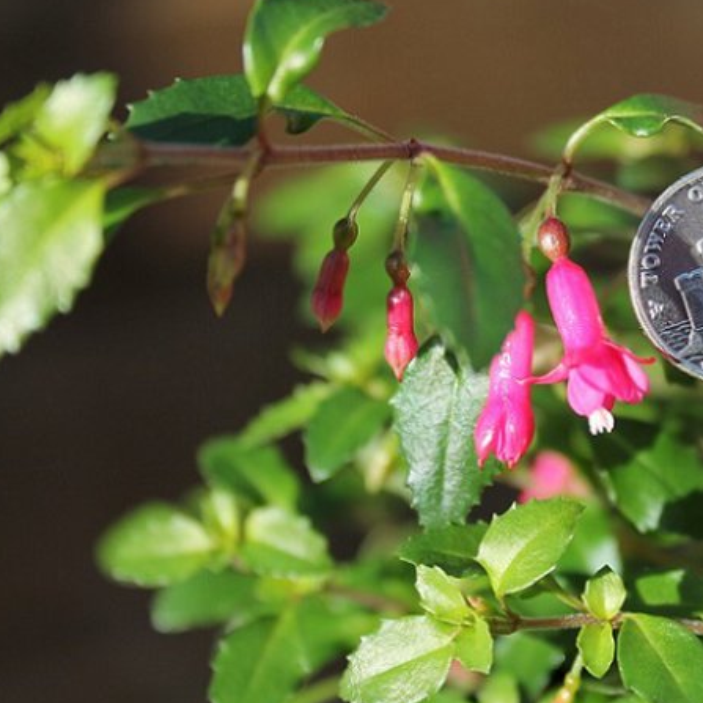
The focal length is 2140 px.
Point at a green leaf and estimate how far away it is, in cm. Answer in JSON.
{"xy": [466, 263], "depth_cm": 16.0}
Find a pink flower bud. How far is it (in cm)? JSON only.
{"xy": [508, 398], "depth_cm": 17.3}
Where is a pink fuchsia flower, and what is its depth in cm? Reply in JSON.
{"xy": [585, 340], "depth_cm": 17.3}
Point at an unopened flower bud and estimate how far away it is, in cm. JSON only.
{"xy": [400, 331], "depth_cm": 17.6}
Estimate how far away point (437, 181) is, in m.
0.168
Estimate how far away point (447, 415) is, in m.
0.176
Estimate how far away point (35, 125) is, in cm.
15.2
